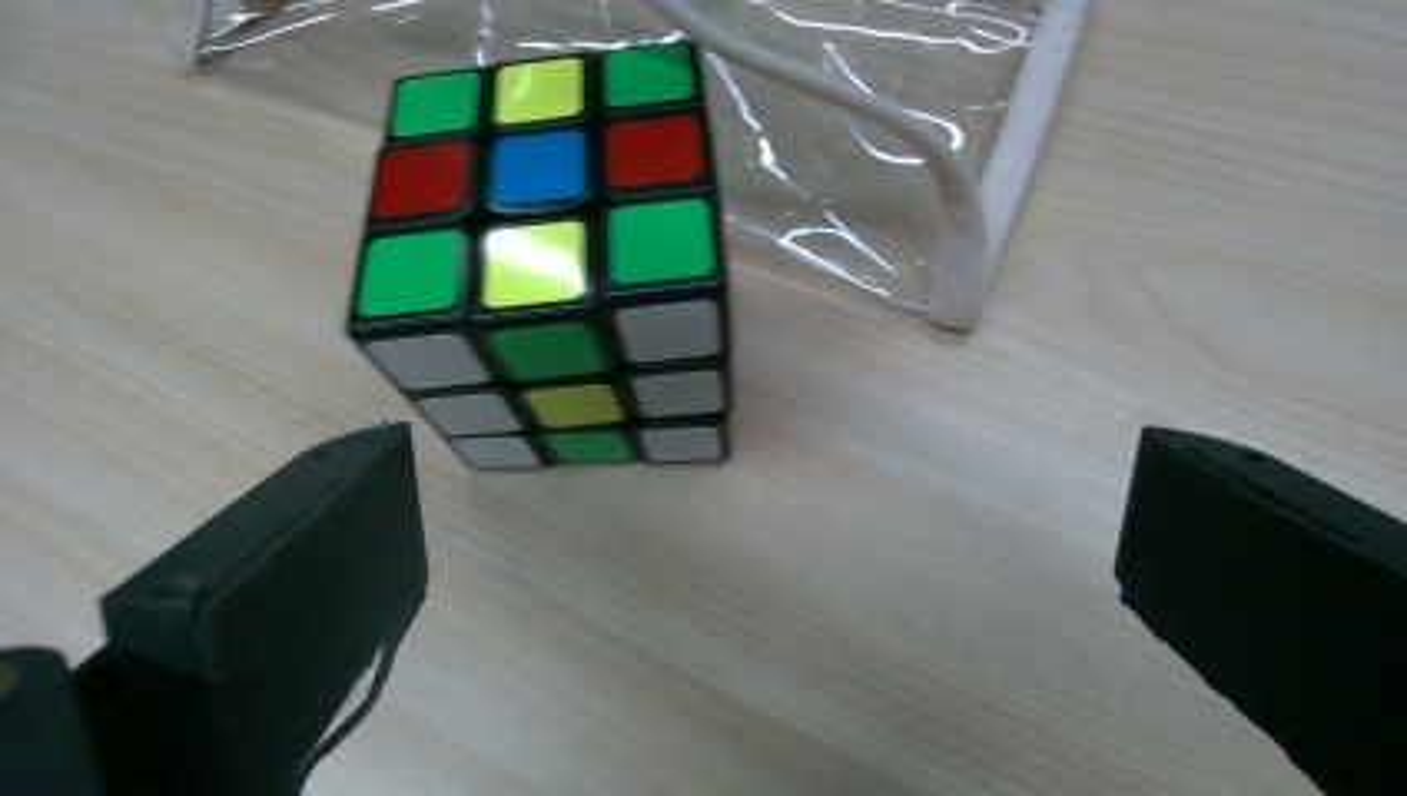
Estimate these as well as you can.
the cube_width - 5 cm
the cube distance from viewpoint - 11 cm
